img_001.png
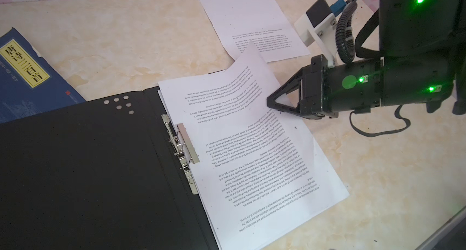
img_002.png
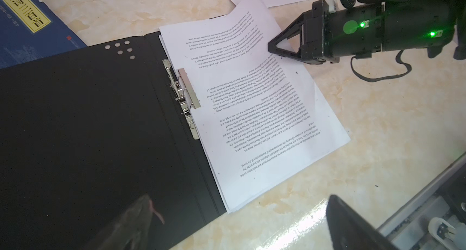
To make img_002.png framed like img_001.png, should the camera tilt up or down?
Up
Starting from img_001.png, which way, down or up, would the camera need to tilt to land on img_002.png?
Down
